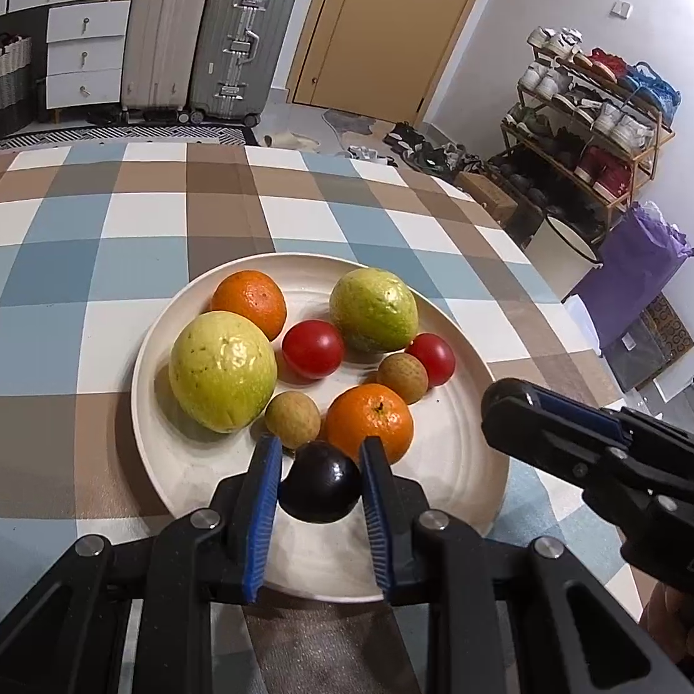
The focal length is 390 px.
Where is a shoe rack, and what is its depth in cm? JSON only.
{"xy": [593, 137], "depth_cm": 100.6}
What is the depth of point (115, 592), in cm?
6.1
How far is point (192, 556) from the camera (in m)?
0.067
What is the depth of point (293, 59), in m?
1.669
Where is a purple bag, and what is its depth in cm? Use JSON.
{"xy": [637, 268], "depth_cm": 92.6}
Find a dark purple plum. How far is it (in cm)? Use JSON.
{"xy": [320, 482], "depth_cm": 10.9}
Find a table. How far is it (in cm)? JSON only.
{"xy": [19, 281], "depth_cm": 19.1}
